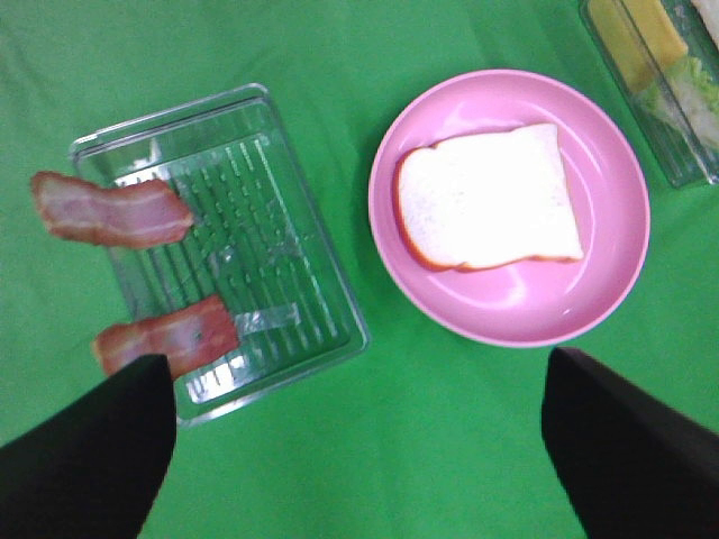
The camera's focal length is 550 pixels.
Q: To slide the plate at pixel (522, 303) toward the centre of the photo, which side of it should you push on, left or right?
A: right
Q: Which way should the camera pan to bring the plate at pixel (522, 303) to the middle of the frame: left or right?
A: right
